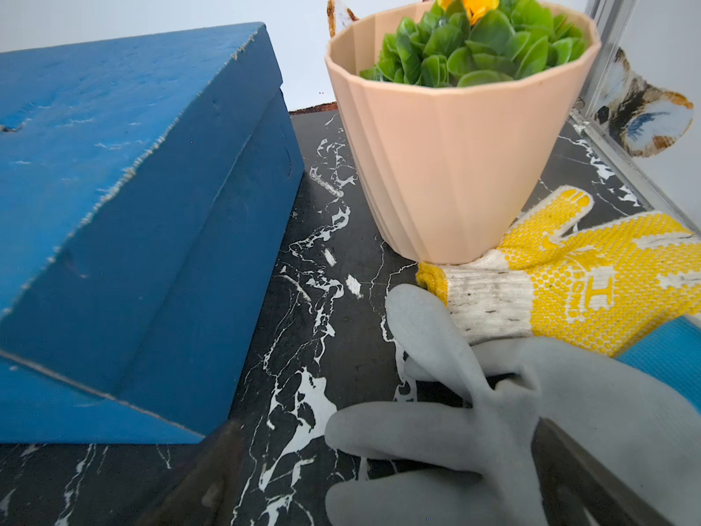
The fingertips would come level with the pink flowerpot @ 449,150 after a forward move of 8 centimetres.
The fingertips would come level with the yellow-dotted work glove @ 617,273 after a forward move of 10 centimetres.
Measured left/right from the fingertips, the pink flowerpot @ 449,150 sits 3 centimetres to the right.
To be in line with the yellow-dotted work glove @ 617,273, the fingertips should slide 14 centimetres to the right.
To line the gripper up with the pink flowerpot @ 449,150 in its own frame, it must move 7 centimetres up.
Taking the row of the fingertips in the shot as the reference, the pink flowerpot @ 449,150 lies above it.
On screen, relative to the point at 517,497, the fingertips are higher.
